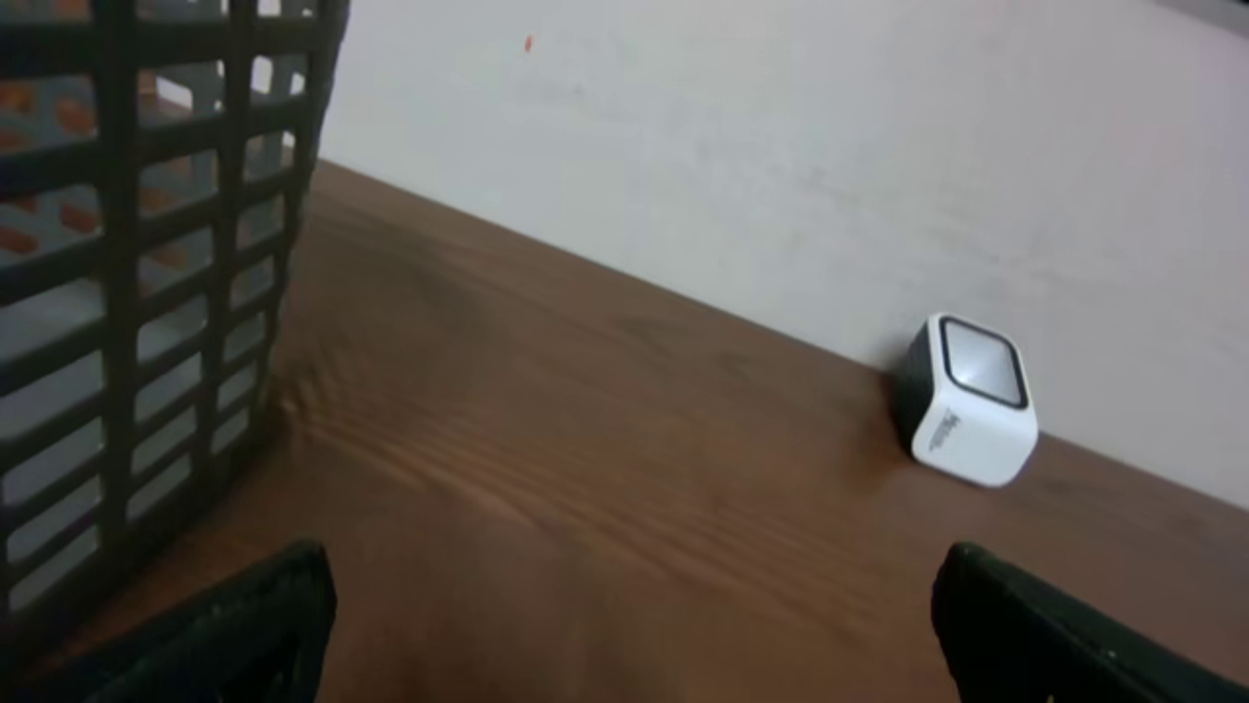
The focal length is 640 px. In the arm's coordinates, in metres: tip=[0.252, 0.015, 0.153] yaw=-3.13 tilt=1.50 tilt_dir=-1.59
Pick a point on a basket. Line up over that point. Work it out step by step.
Basket: at (176, 280)
Where the gripper would land: below the image
Error right in the image ≈ -0.121 m
Error up in the image ≈ 0.096 m
Image right, in the arm's axes = (cos(yaw), sin(yaw)) = (cos(-3.13), sin(-3.13)) = (-1.000, -0.012)
Image up, in the arm's axes = (-sin(yaw), cos(yaw)) = (0.012, -1.000)
Move = error right × image right + error up × image up = -0.121 × (-1.000, -0.012) + 0.096 × (0.012, -1.000) = (0.122, -0.095) m
Goal = tip + move = (0.252, 0.015) + (0.122, -0.095) = (0.374, -0.080) m
Length of the move = √(0.122² + (-0.095)²) = 0.155 m
Already lined up (within 0.02 m)? 0.155 ≥ 0.02, so no
